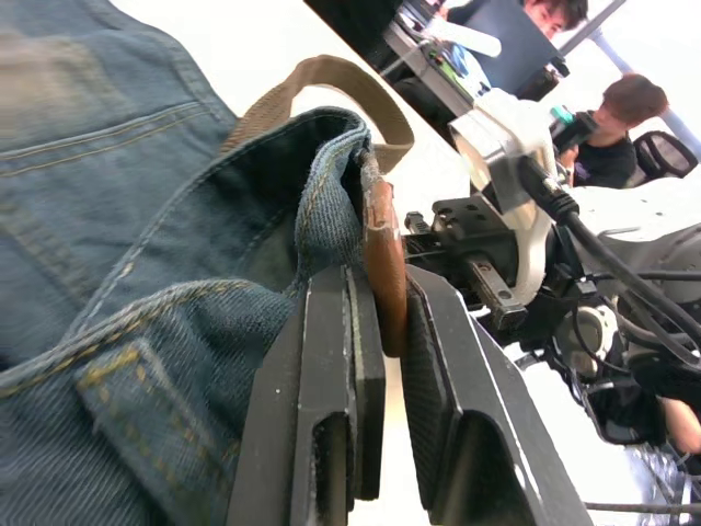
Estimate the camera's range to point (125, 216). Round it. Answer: 18 cm
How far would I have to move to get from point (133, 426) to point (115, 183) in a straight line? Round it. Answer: 14 cm
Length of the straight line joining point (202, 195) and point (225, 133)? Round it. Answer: 9 cm
